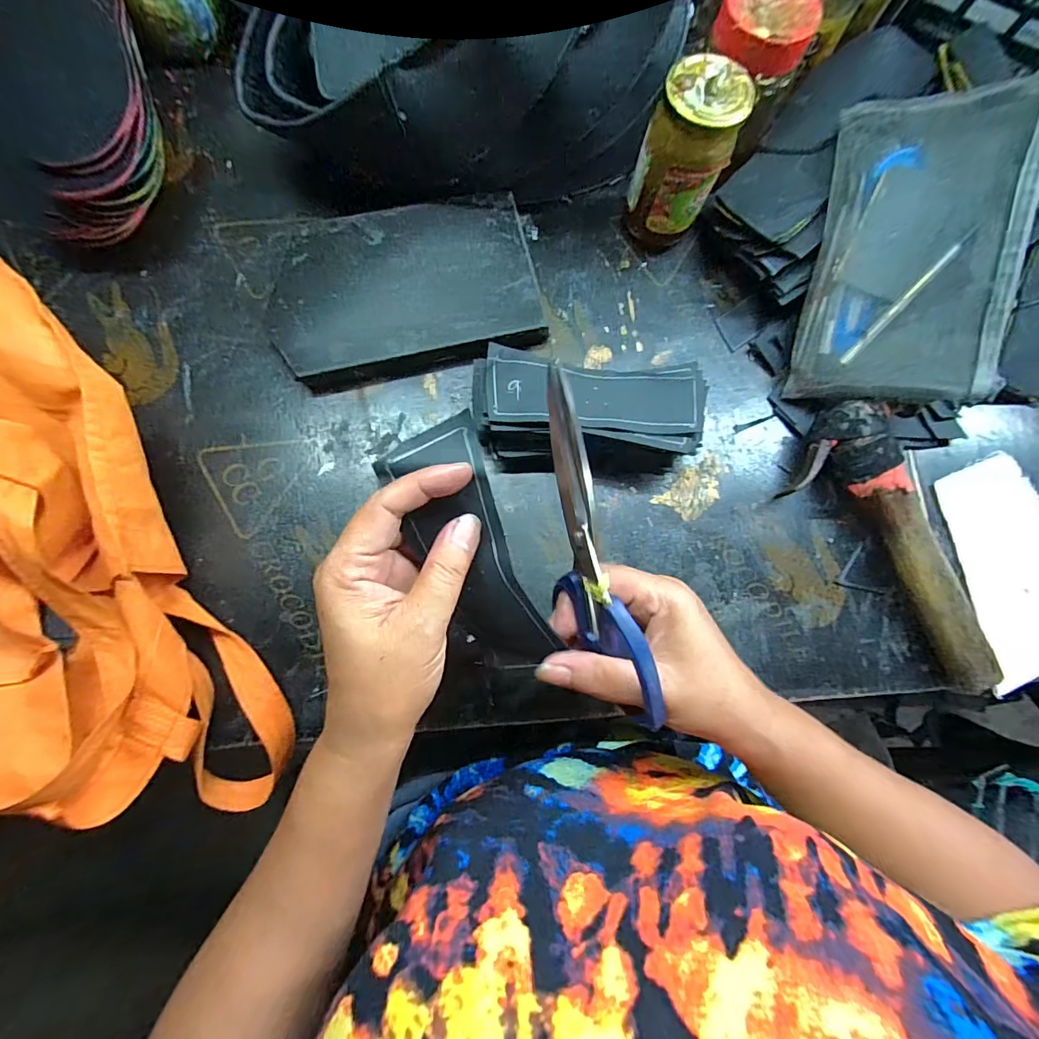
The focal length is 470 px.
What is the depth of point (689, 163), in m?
0.33
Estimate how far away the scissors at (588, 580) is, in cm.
23.7
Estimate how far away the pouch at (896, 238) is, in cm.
33.9
